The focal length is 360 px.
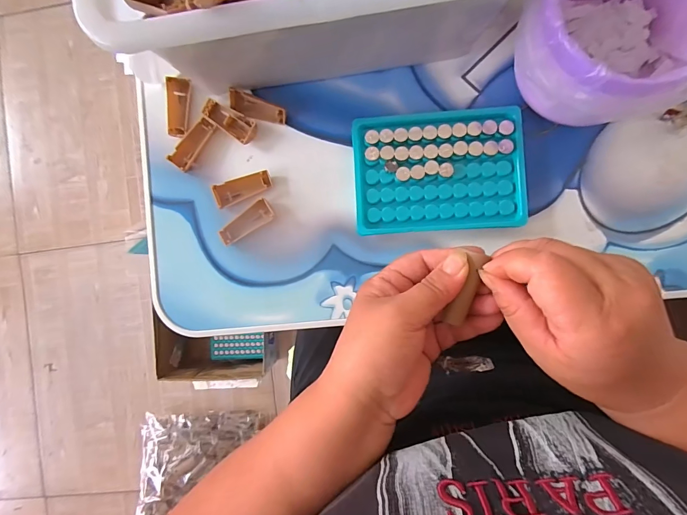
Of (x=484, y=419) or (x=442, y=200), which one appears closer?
(x=484, y=419)

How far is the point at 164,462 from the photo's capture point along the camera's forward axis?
0.739 metres

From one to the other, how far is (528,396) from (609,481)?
0.274 ft

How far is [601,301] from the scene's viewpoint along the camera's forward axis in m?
0.178

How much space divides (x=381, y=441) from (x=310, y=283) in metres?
0.133

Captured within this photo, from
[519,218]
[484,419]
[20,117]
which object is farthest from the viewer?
[20,117]

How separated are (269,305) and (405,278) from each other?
0.125 m

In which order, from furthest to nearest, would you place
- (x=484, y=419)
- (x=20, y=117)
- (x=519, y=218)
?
(x=20, y=117) → (x=519, y=218) → (x=484, y=419)

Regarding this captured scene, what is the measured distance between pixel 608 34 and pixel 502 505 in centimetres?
32.3

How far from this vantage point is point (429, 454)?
0.210m

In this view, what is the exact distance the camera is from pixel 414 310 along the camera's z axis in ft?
0.704

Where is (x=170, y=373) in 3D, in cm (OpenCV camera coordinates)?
(-35.7, 24.0, 73.1)

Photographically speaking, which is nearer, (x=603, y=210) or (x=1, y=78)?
(x=603, y=210)

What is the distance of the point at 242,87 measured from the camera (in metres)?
0.305

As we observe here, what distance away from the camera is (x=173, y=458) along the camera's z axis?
74.0cm

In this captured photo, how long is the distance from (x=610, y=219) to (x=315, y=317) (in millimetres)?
250

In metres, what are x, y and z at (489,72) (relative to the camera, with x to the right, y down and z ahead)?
(0.120, -0.153, 0.304)

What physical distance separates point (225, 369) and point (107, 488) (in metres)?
0.461

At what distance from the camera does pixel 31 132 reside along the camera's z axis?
2.978 ft

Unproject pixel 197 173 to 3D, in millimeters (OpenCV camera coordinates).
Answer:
(-128, -74, 315)

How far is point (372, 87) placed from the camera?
312 millimetres

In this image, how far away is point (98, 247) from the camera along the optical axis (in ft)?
2.876
